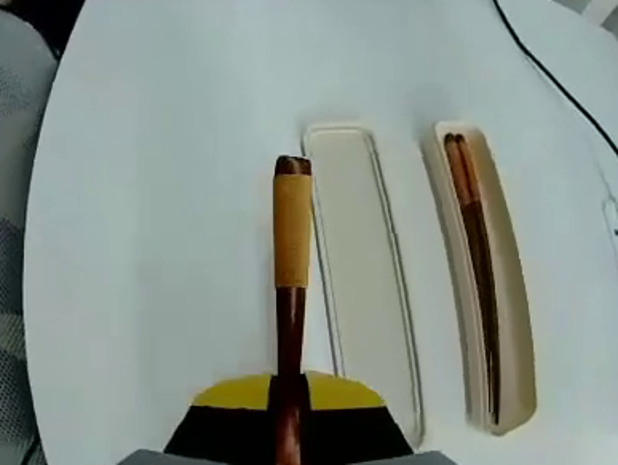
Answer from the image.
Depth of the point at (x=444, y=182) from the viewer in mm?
235 millimetres
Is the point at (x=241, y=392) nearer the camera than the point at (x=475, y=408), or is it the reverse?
The point at (x=241, y=392)
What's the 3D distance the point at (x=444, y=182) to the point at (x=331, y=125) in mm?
96 millimetres
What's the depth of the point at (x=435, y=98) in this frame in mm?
278 millimetres
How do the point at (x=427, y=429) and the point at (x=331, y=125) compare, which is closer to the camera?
The point at (x=427, y=429)
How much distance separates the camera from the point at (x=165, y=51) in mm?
255 millimetres
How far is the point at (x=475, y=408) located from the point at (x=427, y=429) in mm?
37 millimetres
